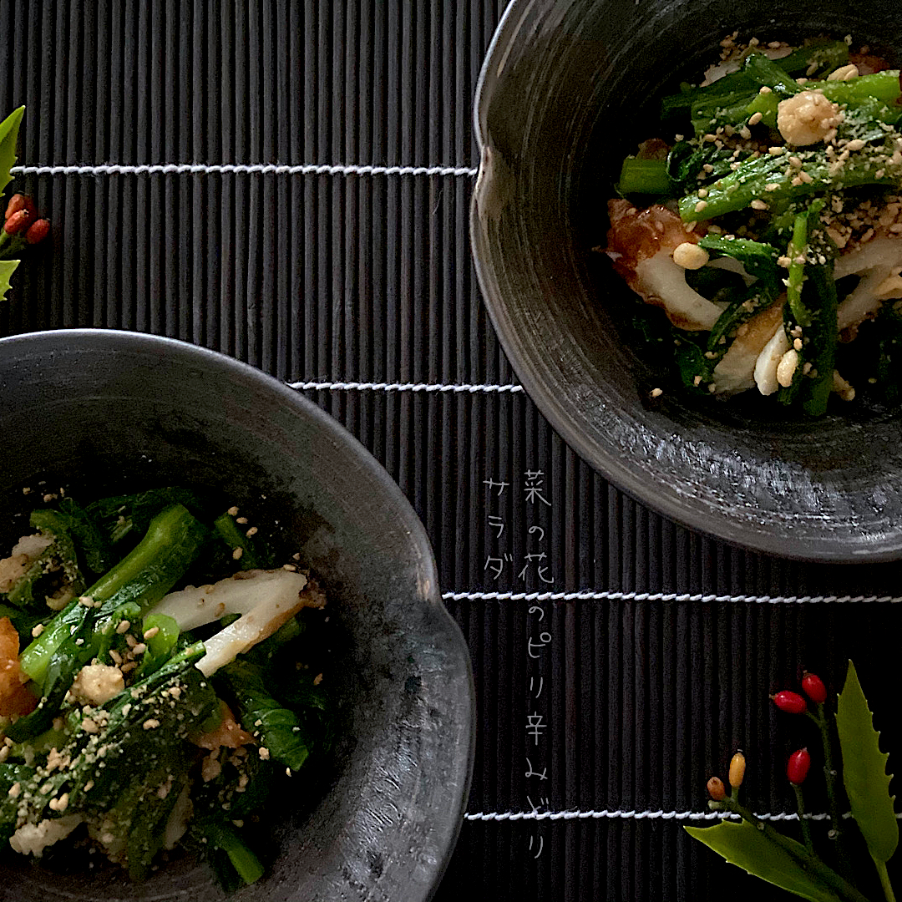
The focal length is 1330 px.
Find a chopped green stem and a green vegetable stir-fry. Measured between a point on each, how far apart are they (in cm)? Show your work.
Chopped green stem: pixel (783, 183), depth ≈ 30.2 cm
Green vegetable stir-fry: pixel (793, 223), depth ≈ 30.2 cm
Offset in the image plane ≈ 0.9 cm
Depth offset = 30.2 − 30.2 = 0.0 cm
Straight-line distance = √(offset in the image plane² + depth offset²) = √(0.9² + 0.0²) = 0.9 cm
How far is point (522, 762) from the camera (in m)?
0.356
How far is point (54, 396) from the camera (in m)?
0.307
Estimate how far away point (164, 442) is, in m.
0.320
